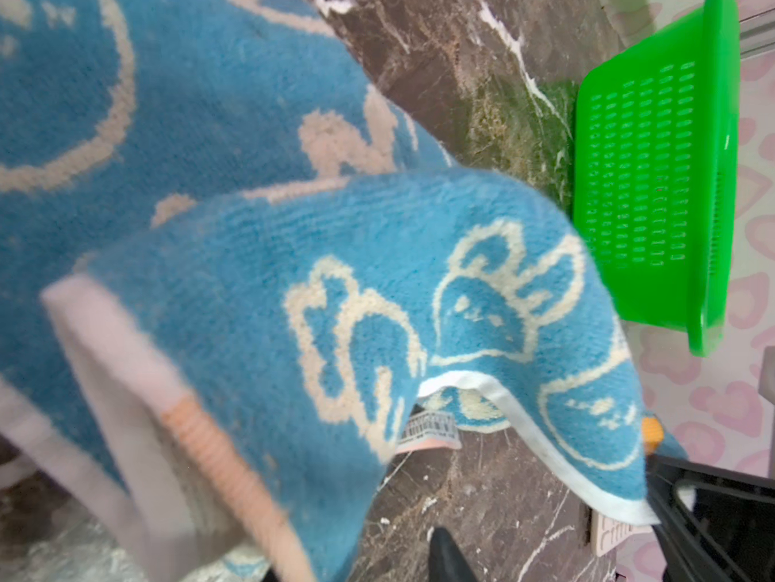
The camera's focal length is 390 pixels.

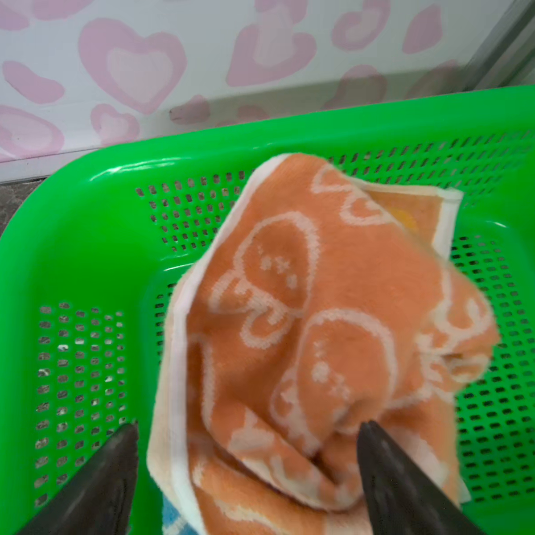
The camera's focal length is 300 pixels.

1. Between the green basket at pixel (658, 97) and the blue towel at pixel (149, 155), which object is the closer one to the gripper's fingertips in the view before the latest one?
the blue towel
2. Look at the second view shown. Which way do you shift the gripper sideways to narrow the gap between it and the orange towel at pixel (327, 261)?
right
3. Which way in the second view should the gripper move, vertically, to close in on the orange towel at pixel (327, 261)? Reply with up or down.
up
